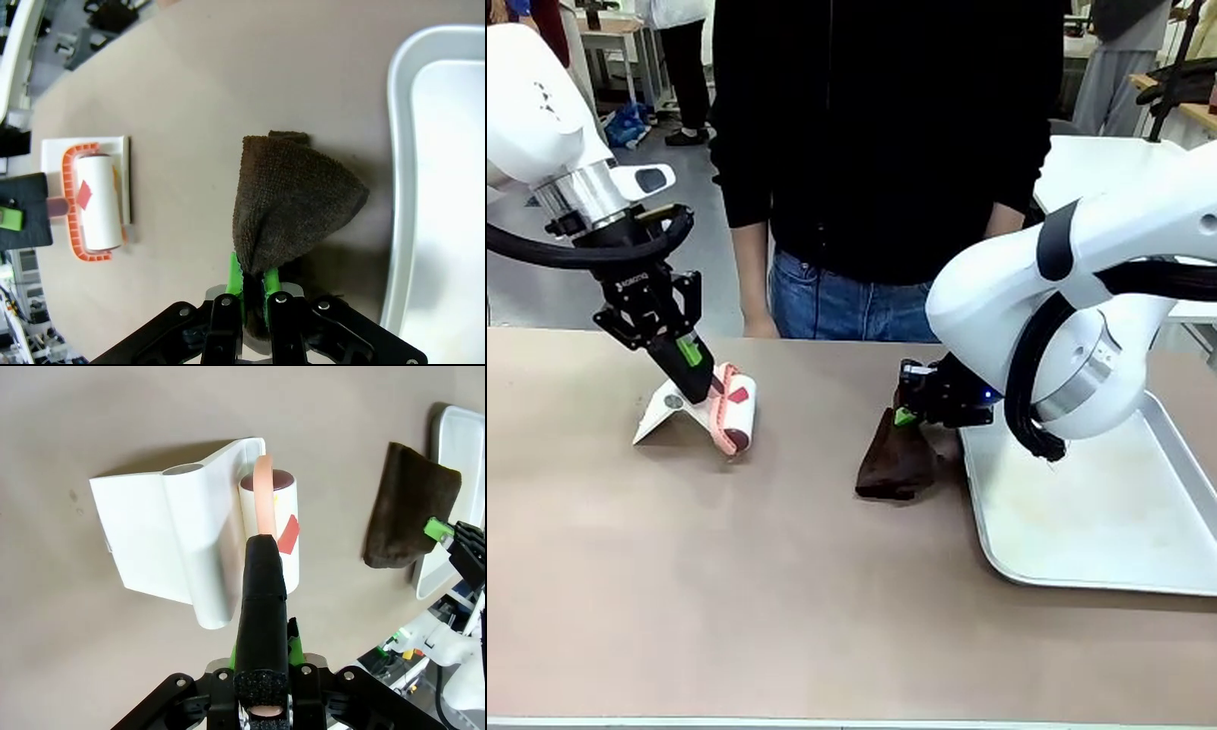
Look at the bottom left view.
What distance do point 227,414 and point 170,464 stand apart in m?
0.063

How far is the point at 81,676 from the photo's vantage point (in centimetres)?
25.8

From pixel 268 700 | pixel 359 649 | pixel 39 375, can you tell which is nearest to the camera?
pixel 268 700

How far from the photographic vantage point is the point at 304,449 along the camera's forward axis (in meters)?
0.253

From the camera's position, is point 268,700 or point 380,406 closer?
point 268,700

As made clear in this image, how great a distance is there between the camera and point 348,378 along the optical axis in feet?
0.778

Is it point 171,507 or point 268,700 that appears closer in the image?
point 268,700

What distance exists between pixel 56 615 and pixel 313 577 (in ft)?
0.962

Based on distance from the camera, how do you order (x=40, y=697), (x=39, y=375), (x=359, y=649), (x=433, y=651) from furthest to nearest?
(x=433, y=651)
(x=359, y=649)
(x=40, y=697)
(x=39, y=375)

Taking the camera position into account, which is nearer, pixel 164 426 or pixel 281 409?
pixel 164 426

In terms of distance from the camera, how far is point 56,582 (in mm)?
208

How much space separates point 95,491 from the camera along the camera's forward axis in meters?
0.190

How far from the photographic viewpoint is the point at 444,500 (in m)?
0.278

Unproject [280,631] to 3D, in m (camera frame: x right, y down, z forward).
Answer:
(0.015, 0.032, 0.107)

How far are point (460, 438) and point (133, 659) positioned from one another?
63.0 cm

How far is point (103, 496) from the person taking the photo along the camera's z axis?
0.188m

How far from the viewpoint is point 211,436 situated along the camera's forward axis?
214mm

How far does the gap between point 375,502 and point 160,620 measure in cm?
29.7

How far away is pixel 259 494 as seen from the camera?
0.167 metres

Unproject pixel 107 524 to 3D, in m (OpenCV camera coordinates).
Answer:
(-0.108, -0.022, 0.202)

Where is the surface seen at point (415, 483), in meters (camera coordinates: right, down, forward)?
(0.220, -0.088, 0.294)

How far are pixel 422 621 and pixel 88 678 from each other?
87.4 centimetres

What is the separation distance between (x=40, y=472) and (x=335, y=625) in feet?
1.394
